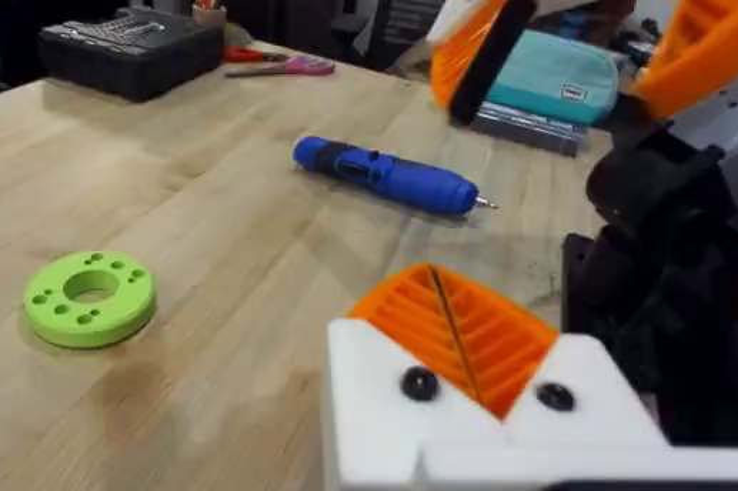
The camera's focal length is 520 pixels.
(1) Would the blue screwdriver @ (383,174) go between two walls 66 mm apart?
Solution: yes
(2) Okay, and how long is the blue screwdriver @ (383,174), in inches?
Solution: 9.2 in
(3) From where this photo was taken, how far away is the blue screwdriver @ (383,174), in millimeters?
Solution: 551 mm
